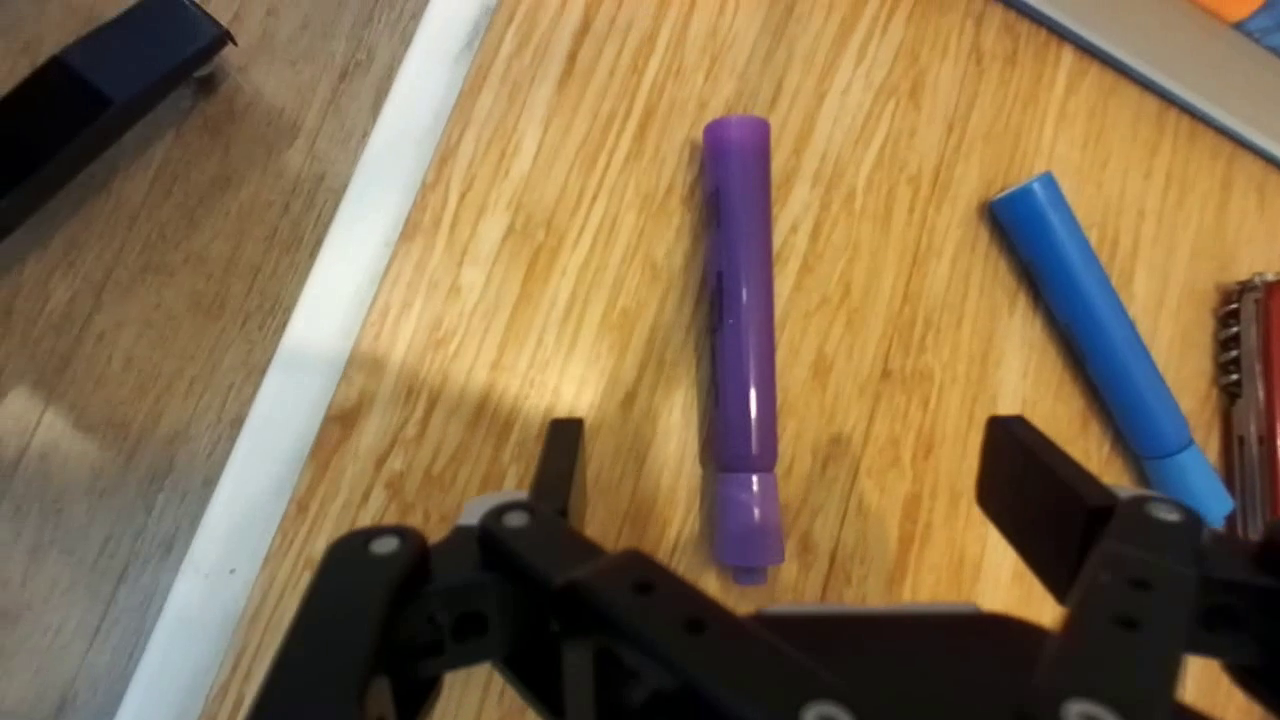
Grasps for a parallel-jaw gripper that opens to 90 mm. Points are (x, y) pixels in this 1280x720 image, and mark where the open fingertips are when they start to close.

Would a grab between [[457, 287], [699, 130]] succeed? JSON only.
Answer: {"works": false, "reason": "finger_hits_object"}

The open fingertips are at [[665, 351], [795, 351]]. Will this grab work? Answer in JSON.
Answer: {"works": true}

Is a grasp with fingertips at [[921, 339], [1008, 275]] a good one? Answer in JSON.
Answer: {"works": false, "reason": "misses"}

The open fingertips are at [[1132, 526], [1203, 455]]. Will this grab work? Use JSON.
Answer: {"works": false, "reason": "off_balance"}

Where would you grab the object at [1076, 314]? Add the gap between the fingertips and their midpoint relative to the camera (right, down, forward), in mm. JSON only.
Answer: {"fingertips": [[1022, 375], [1130, 281]], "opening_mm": 53, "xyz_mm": [135, -12, 230]}

